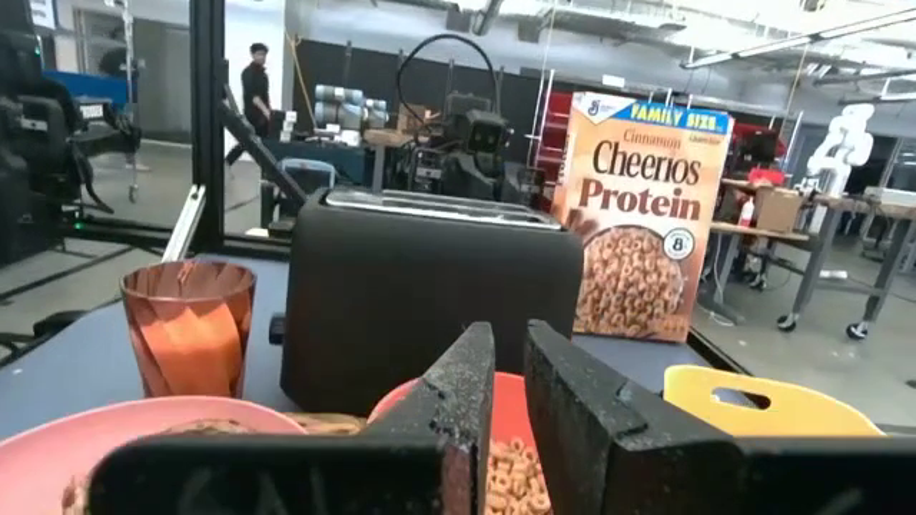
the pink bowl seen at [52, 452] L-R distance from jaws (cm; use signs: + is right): -25
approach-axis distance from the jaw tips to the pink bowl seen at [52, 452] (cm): 12
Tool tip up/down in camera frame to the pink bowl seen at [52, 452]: down
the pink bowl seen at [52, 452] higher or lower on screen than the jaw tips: lower
